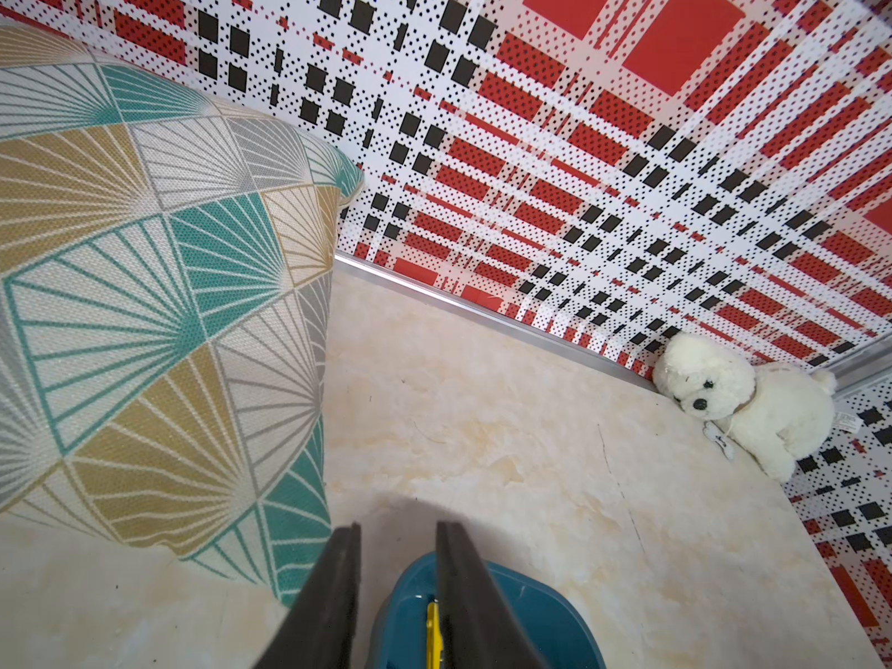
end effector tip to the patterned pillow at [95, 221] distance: 19.8 centimeters.
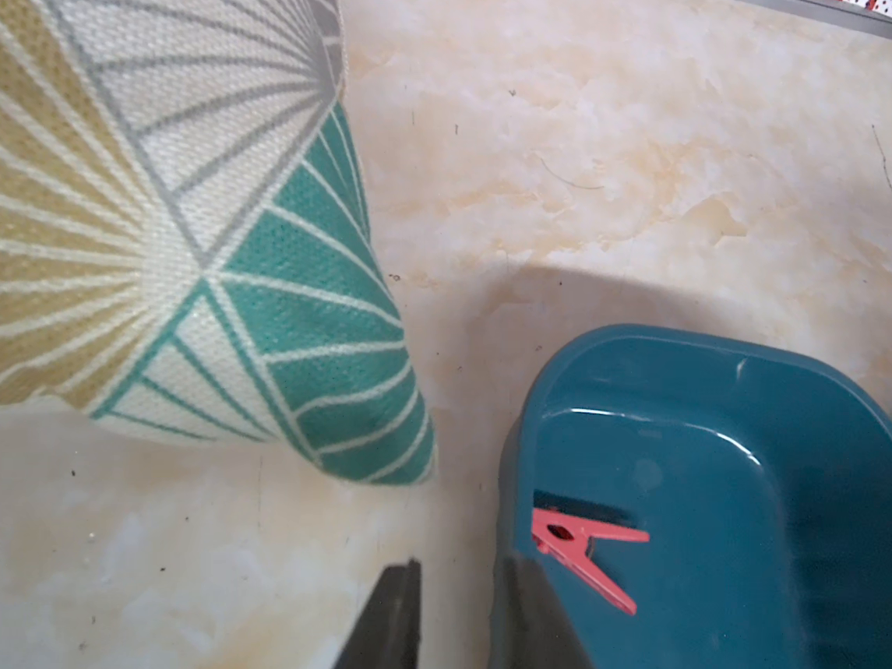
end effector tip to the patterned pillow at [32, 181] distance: 10.5 centimeters.
